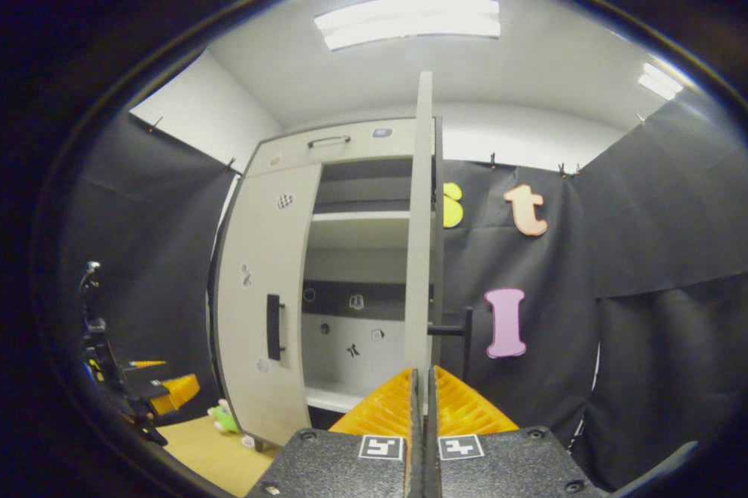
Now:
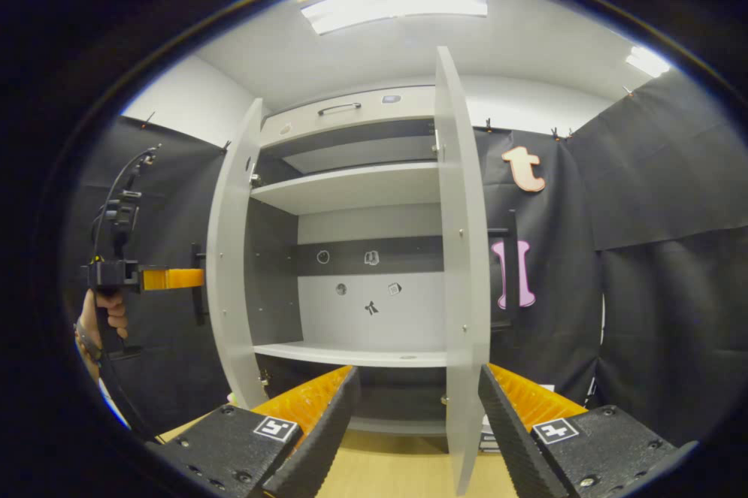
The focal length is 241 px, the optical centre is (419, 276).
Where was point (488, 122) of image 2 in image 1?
[492, 156]
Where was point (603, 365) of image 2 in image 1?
[592, 410]
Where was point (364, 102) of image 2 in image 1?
[355, 135]
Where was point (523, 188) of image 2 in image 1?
[523, 232]
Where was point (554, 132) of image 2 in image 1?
[561, 168]
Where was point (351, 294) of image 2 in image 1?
[334, 335]
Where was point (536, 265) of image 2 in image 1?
[530, 314]
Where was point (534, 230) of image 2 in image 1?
[532, 277]
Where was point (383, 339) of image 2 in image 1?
[361, 383]
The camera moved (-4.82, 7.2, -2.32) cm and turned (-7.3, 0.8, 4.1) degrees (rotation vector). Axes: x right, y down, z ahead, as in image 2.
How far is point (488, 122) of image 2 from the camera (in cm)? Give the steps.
Match in image 1: (492, 156)
Lens distortion: too large to triangulate
Estimated depth: about 94.6 cm
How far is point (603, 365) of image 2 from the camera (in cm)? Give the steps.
Match in image 1: (592, 410)
Lens distortion: too large to triangulate
Estimated depth: about 82.0 cm
